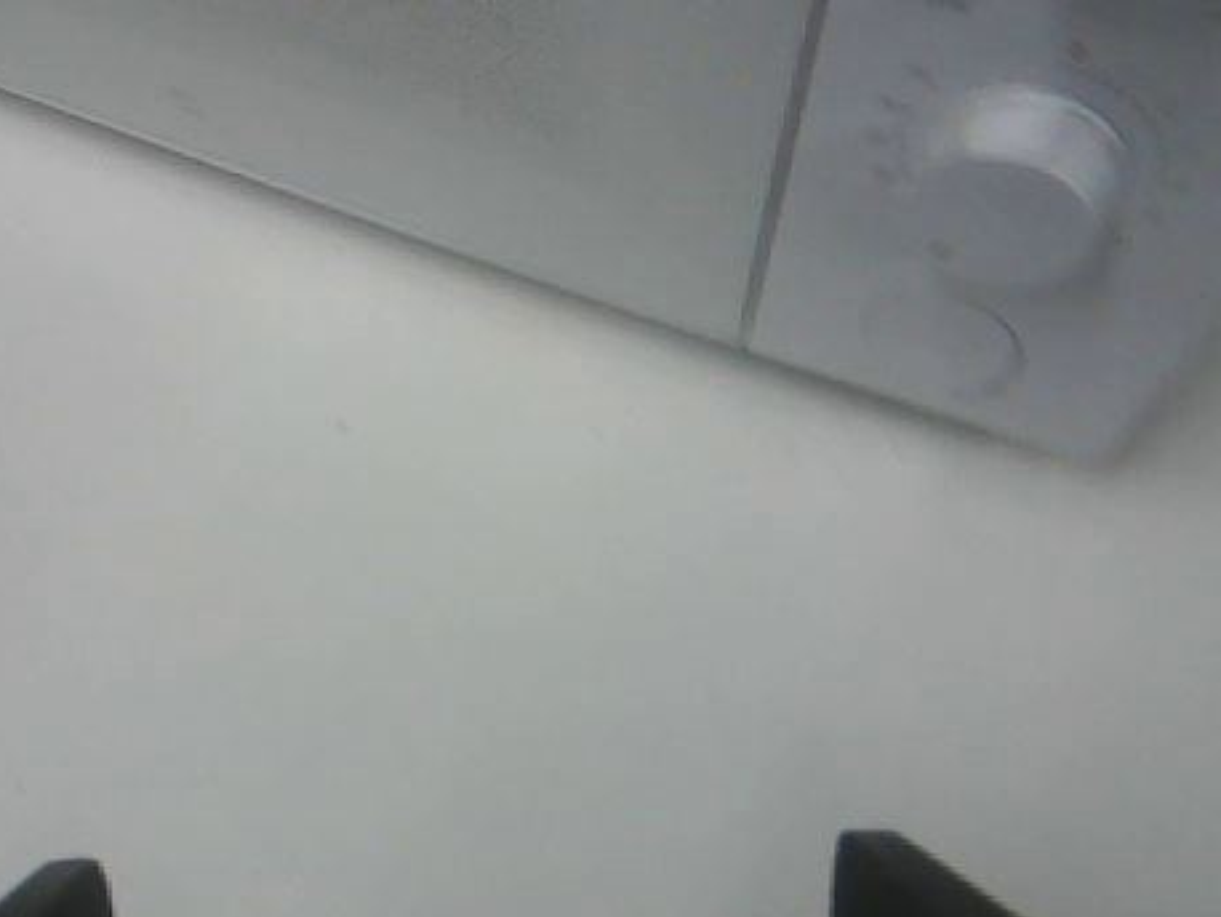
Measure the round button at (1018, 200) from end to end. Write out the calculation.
Actual size ≈ 3.6 cm
Edges: (1011, 285), (1028, 89)
Size in the image = sqrt((1028 - 1011)^2 + (285 - 89)^2) = 197 px
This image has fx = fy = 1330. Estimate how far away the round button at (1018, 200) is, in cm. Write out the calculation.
Distance from the camera = focal length * actual size / size in the image = 1330 * 3.6 / 197 = 24.3 cm
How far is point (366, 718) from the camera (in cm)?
33.9
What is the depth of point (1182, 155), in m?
0.23
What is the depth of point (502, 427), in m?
0.38
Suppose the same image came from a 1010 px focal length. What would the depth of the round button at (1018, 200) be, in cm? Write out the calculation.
Distance from the camera = focal length * actual size / size in the image = 1010 * 3.6 / 197 = 18.5 cm
